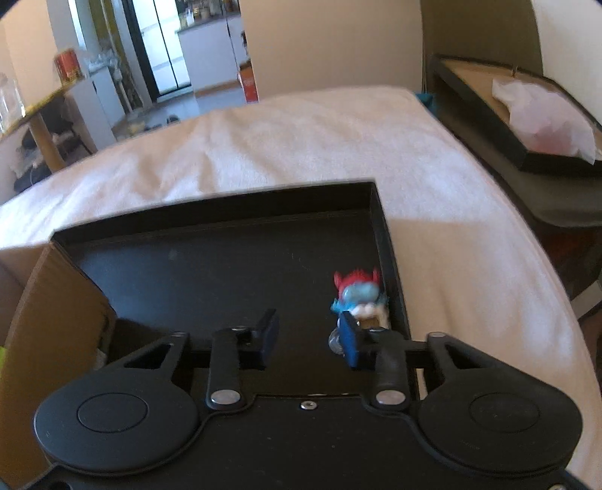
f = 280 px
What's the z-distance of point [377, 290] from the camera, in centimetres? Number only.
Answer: 17.1
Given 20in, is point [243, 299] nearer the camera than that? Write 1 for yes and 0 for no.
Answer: 1
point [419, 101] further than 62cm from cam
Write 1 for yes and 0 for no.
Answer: 0
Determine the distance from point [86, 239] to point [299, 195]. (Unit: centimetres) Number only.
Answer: 27.8
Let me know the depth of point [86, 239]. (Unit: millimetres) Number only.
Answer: 273
